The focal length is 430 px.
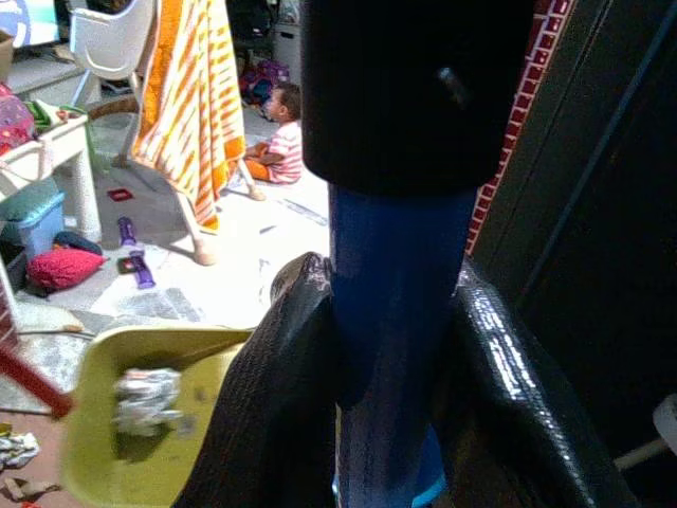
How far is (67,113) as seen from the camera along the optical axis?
119.4 centimetres

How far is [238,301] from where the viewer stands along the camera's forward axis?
1.305m

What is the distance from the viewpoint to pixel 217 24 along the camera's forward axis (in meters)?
1.322

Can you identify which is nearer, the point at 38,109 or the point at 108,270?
the point at 38,109

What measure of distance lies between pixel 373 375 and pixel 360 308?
0.014 metres

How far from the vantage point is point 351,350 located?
72 mm

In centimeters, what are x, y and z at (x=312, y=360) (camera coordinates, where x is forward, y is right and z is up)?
(6.4, -0.4, -1.7)

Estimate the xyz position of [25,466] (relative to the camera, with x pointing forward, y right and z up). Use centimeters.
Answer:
(83.2, -60.5, -42.1)

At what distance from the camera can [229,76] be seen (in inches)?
55.93

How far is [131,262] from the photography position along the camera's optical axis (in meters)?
1.359

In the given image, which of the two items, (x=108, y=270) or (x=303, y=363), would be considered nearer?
(x=303, y=363)

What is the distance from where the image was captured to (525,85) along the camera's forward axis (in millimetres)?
610

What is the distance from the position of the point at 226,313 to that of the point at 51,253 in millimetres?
530

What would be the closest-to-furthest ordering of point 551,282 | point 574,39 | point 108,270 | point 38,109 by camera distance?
point 574,39, point 551,282, point 38,109, point 108,270

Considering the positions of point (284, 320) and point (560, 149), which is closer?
point (284, 320)

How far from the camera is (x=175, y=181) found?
134.7cm

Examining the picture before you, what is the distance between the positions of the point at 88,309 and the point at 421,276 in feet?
4.336

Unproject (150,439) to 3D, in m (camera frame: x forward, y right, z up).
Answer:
(0.638, -0.281, -0.285)

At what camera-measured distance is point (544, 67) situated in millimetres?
584

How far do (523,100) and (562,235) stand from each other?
240 millimetres

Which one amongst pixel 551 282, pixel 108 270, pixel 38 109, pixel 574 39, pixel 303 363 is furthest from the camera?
pixel 108 270

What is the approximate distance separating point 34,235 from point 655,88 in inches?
57.03

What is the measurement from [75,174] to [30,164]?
0.809 ft
